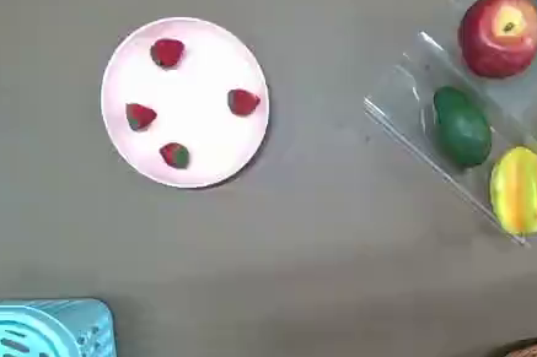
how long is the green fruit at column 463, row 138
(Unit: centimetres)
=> It's about 8.6 cm long.
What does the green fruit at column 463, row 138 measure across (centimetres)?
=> About 5.7 cm across.
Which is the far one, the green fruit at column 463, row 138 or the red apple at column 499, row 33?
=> The green fruit, it's more distant.
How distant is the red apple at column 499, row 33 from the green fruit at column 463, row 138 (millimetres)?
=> They're about 119 mm apart.
